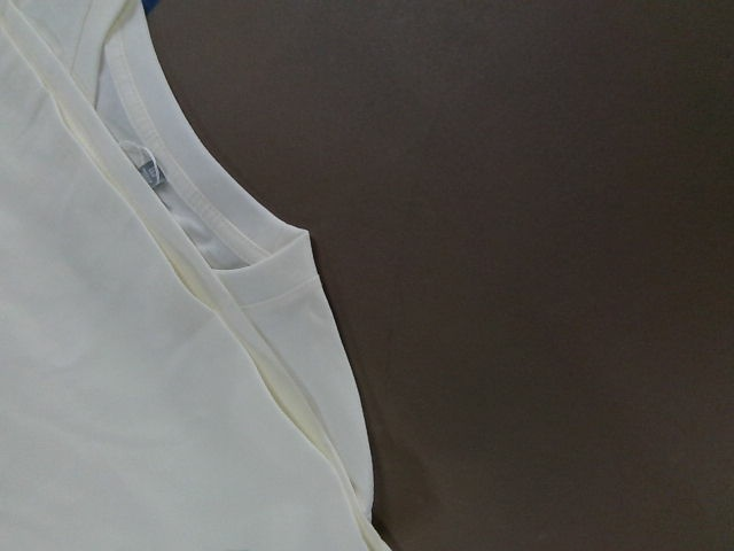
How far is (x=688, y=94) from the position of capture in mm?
217

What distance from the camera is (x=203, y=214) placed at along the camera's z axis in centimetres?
28.0

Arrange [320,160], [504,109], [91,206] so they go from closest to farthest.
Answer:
[504,109] → [320,160] → [91,206]

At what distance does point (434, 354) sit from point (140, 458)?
179 mm

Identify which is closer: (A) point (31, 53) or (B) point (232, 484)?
(B) point (232, 484)

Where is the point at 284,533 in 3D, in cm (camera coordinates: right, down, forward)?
(-4.3, 13.4, 27.4)

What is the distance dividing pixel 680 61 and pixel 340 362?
19.9 cm

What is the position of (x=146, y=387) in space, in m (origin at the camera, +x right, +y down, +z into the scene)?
(-0.124, 0.063, 0.295)

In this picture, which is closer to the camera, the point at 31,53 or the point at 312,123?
the point at 312,123

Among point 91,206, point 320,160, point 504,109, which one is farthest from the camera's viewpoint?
point 91,206

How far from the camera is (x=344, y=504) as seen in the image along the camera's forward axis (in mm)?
263

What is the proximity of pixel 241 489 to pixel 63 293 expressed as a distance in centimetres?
15.3

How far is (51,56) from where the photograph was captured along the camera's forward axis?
295mm

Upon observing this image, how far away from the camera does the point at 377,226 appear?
0.838ft

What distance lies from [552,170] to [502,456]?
0.131 m

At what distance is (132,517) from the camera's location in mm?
301

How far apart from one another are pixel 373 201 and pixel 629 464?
0.535ft

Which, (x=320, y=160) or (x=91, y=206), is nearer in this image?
(x=320, y=160)

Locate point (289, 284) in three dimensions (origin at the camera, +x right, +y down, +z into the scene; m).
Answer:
(-0.040, 0.005, 0.266)

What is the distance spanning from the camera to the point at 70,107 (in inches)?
11.53

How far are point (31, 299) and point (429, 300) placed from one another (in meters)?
0.239

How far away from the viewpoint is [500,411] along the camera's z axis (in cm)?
24.2

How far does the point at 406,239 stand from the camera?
0.252 meters
